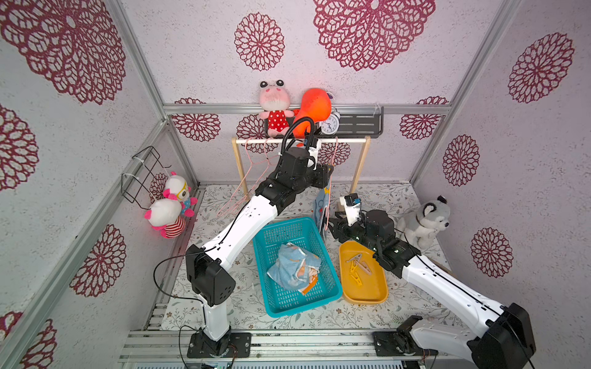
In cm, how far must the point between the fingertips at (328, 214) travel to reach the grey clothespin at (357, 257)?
29.9
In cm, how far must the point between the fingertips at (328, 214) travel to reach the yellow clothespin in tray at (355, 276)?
30.6
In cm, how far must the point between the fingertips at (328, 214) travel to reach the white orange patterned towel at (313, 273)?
26.9
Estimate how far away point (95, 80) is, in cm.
64.7
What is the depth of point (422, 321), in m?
0.66
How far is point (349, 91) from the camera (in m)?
0.91
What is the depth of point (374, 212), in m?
0.60
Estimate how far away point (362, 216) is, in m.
0.71
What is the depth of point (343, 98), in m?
0.94
